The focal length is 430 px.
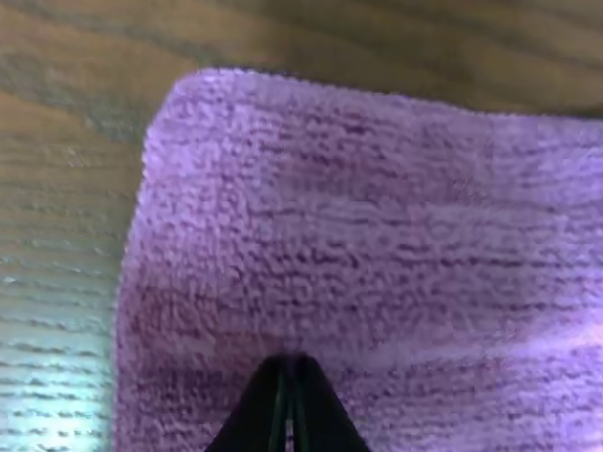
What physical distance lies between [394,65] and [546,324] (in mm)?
72

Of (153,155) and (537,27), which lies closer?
(153,155)

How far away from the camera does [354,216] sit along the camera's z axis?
95mm

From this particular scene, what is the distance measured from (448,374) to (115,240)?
0.268 ft

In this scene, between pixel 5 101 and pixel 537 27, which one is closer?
pixel 5 101

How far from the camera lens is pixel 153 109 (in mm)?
97

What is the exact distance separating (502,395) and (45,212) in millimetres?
113

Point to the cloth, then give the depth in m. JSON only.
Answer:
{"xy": [416, 228], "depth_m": 0.097}

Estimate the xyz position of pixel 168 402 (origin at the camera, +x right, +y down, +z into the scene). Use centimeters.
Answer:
(-2.9, 3.8, 9.1)

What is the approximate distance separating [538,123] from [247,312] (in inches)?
3.34

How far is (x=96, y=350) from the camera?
0.305 ft

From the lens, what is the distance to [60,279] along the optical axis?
9.2 centimetres

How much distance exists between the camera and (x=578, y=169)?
10.7 cm

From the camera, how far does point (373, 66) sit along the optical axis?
0.349 ft

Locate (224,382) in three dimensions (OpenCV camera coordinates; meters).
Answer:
(-0.017, 0.034, 0.092)

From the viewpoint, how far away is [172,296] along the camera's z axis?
0.090 m

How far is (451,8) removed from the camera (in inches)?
4.35
